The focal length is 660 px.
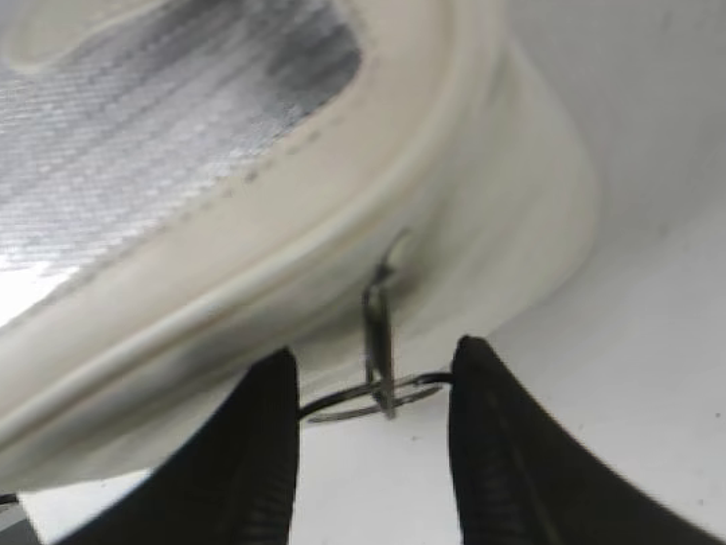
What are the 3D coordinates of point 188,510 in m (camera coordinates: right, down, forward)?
(-0.019, 0.025, 0.072)

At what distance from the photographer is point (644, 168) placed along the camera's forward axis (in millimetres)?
178

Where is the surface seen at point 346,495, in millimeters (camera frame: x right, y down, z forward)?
(-5, 68, 205)

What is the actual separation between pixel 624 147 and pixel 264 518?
146 mm

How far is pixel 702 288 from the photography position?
16.9 cm

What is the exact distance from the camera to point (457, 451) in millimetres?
102

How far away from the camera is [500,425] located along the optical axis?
0.088 metres

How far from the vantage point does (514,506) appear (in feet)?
0.233

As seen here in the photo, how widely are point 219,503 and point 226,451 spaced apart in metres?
0.012

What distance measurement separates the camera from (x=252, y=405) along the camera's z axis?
9.5 cm

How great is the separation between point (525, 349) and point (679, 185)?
0.197ft

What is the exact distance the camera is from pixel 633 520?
6.8 centimetres

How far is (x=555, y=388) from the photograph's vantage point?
180mm

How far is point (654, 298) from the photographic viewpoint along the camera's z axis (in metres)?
0.174

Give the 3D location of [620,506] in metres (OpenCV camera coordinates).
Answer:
(0.027, 0.025, 0.070)

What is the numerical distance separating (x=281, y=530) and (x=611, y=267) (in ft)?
0.403
